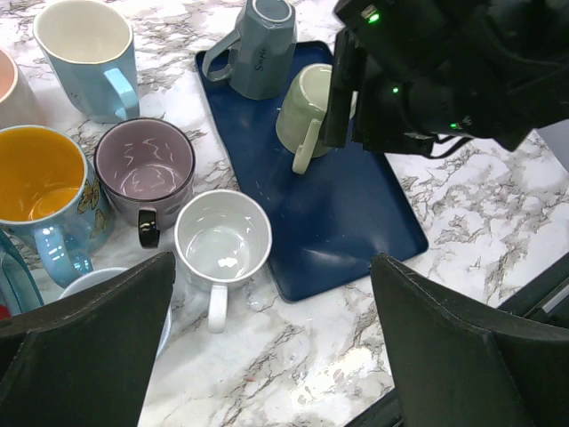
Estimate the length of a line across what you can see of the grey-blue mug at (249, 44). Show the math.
True span: about 8.6 cm
Edges: (225, 37), (292, 56)
Span in pixels = sqrt((292 - 225)^2 + (56 - 37)^2) = 70 px
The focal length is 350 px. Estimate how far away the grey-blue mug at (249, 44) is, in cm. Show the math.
Depth = focal length * true span / span in pixels = 350 * 8.6 / 70 = 43.0 cm
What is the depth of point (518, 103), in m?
0.178
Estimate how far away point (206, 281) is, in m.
0.308
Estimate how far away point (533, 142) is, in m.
0.609
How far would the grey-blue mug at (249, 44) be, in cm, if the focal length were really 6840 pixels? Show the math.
Depth = focal length * true span / span in pixels = 6840 * 8.6 / 70 = 840.3 cm
